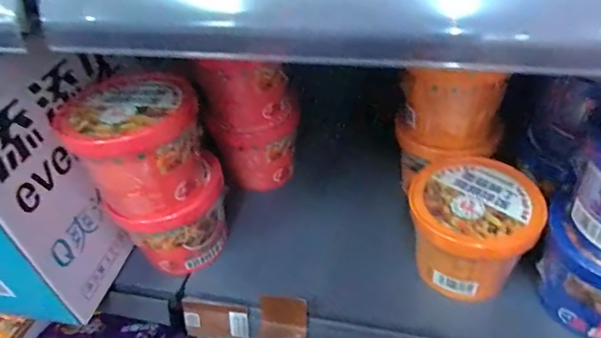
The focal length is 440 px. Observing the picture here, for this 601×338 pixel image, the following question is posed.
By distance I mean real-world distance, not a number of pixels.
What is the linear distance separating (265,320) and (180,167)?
16.8 centimetres

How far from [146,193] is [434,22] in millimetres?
276

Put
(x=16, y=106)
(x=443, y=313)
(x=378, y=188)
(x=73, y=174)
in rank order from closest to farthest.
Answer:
(x=16, y=106)
(x=73, y=174)
(x=443, y=313)
(x=378, y=188)

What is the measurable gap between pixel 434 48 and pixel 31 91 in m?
0.316

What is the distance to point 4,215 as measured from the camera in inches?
13.84

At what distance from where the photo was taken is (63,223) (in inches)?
16.02

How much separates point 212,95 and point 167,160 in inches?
4.28

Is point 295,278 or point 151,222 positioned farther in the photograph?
point 295,278

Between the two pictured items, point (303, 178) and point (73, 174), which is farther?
point (303, 178)

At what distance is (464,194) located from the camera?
1.326 ft

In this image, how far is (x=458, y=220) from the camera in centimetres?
37.9

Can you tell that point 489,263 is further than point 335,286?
No

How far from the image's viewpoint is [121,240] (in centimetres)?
49.2

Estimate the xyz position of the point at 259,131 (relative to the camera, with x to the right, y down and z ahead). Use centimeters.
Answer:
(-4.7, -4.3, 51.4)

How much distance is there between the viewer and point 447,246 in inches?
15.06

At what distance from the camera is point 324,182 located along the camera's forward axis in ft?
1.861

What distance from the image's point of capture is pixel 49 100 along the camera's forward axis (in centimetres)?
38.3

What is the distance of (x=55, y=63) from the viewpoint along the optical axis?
0.384 meters

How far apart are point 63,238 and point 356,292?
1.116 feet

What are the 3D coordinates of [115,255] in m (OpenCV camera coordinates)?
(-0.198, 0.093, 0.483)

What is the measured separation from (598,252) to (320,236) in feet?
1.041

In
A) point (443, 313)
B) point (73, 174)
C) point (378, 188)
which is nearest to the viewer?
point (73, 174)

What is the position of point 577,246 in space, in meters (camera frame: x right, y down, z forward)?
(0.225, 0.063, 0.353)
